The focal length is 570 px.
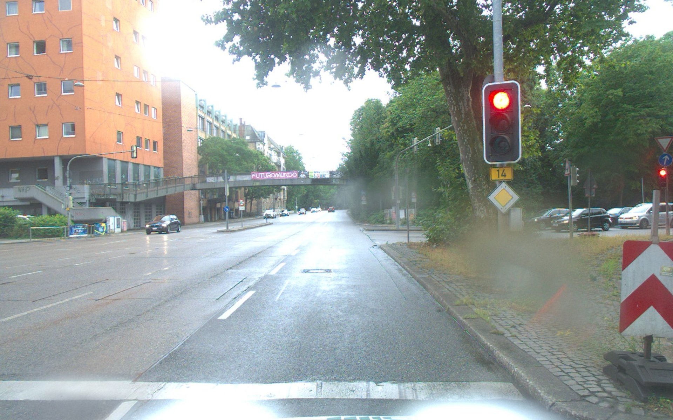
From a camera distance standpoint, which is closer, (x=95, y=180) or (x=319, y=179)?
(x=95, y=180)

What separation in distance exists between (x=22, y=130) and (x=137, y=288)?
2090 inches

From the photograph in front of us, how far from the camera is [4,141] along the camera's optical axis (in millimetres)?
56271

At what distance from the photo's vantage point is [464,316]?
7733 mm

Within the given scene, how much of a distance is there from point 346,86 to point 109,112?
40.6 metres

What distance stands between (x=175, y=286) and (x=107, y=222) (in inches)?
1785

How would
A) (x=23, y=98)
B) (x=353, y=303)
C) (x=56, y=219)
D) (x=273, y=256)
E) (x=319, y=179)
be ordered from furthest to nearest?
(x=319, y=179) > (x=23, y=98) > (x=56, y=219) > (x=273, y=256) > (x=353, y=303)

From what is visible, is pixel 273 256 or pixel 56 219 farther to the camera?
pixel 56 219

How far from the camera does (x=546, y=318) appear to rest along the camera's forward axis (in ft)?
24.2

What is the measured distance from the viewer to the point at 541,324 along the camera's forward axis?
277 inches

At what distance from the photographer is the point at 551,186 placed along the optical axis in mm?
63911

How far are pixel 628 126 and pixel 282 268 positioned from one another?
50.1 m

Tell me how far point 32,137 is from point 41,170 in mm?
4868

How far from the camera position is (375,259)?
17611 millimetres

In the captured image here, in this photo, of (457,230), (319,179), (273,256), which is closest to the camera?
(273,256)

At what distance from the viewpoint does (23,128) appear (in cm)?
5605

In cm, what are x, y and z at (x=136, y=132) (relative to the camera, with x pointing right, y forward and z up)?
(-2369, 6516, 811)

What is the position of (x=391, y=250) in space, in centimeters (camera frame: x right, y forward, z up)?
(173, 1980, -146)

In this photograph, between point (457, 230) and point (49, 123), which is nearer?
point (457, 230)

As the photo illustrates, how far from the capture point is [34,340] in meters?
6.81

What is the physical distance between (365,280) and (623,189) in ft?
178

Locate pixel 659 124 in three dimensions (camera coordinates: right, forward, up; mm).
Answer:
(30802, 54919, 7615)

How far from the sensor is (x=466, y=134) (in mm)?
22519
